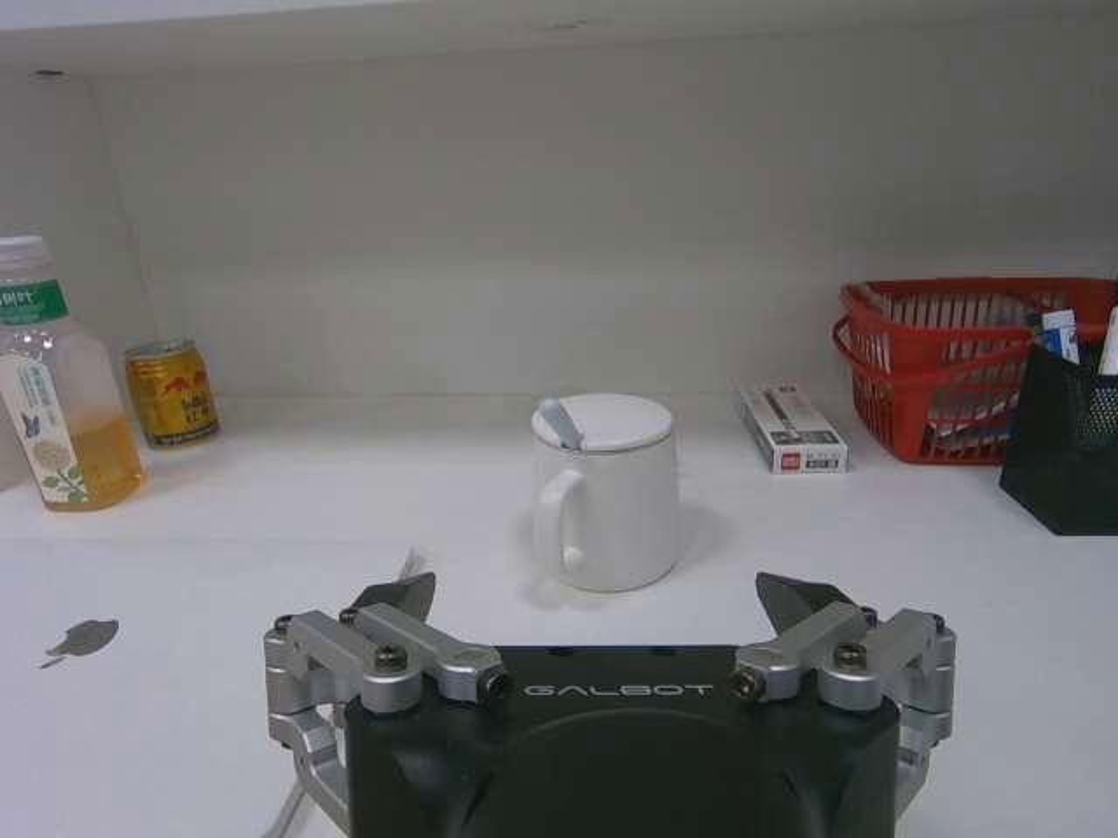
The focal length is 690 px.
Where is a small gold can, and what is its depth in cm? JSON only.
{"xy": [173, 390], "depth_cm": 62.0}
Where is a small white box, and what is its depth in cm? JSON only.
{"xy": [793, 430], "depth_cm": 56.5}
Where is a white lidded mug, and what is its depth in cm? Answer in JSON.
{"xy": [601, 491], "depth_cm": 38.5}
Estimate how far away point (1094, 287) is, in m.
0.616
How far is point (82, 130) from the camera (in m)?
0.654
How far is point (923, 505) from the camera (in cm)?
48.9
